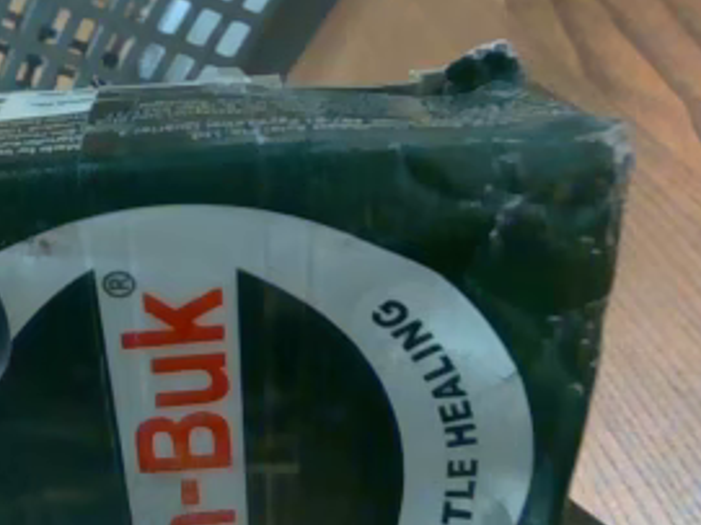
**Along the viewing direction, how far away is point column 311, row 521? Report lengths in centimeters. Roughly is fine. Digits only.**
7

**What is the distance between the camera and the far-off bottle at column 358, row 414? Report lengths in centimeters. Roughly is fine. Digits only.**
No far-off bottle in this image

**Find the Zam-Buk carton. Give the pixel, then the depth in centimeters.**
column 182, row 440, 6cm

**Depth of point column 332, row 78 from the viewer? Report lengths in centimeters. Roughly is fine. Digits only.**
54

